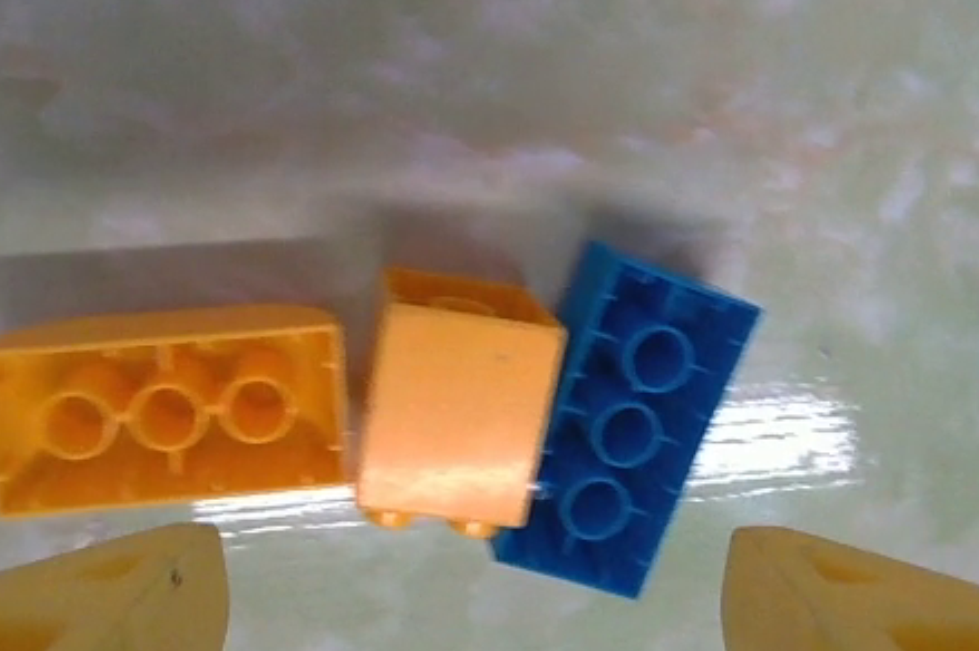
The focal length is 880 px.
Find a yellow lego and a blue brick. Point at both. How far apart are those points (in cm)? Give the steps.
Yellow lego: pixel (212, 402), depth ≈ 16.1 cm
Blue brick: pixel (654, 339), depth ≈ 17.3 cm
Gap across the image ≈ 8.4 cm
Depth gap = 17.3 - 16.1 = 1.2 cm
Total distance = √(gap across the image² + depth gap²) = √(8.4² + 1.2²) = 8.5 cm
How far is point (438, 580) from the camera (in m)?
0.193
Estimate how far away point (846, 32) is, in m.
0.184
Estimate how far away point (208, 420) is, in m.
0.166
